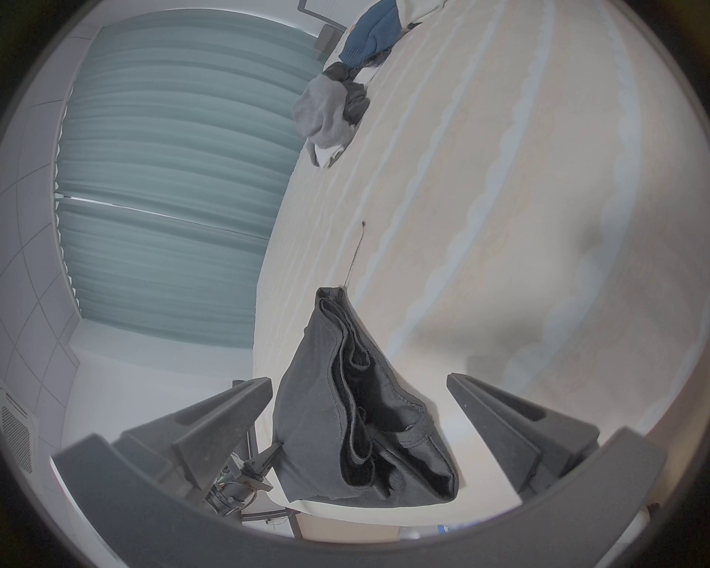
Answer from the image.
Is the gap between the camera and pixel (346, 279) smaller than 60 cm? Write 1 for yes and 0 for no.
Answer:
1
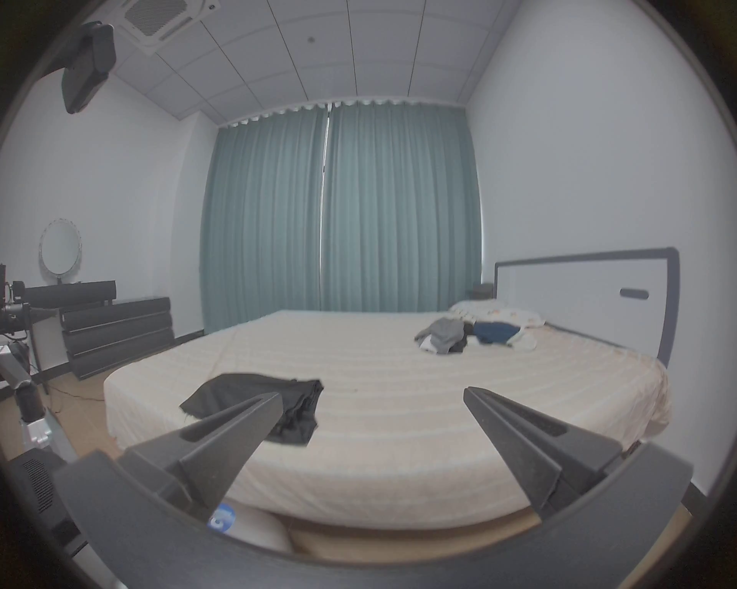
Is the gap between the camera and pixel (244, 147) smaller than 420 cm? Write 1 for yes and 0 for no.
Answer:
1
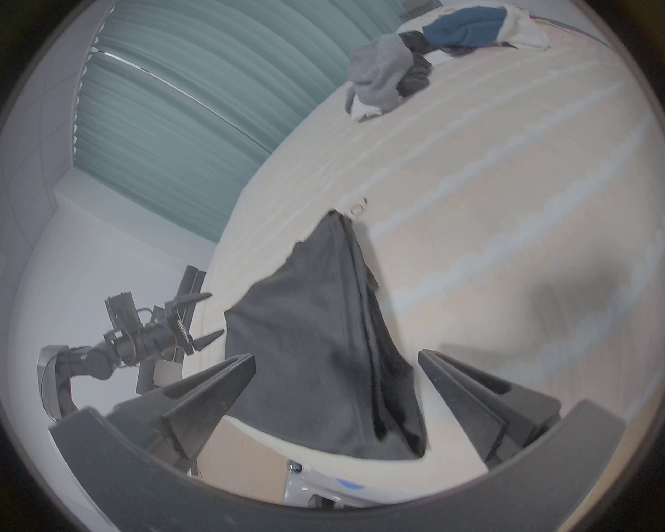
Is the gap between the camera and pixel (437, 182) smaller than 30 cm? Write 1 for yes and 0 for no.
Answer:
1
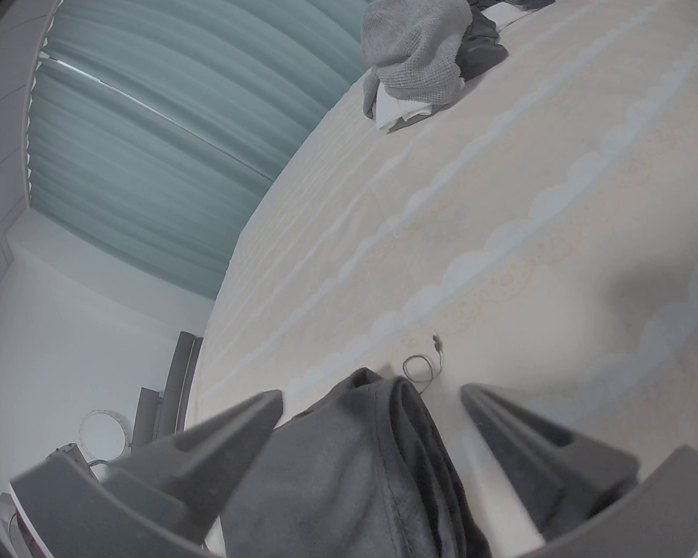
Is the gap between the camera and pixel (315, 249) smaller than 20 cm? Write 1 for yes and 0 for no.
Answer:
0
